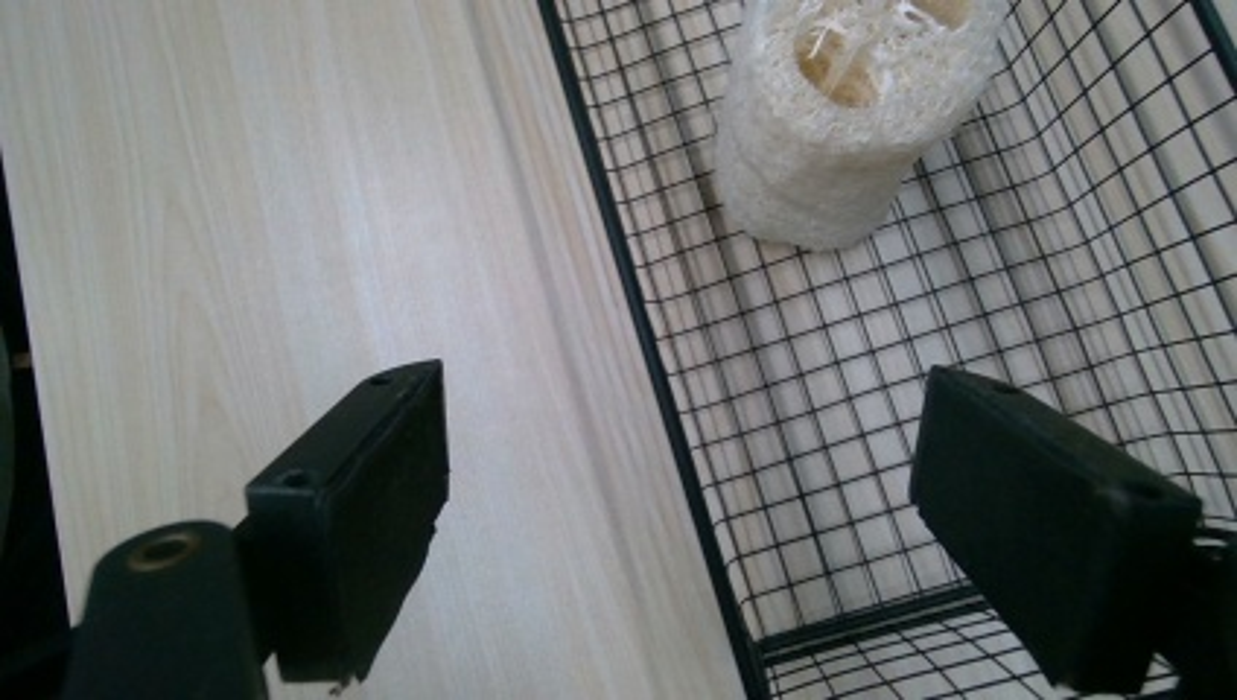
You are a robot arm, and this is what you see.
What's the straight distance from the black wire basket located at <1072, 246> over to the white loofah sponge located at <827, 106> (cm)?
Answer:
approx. 12.4 cm
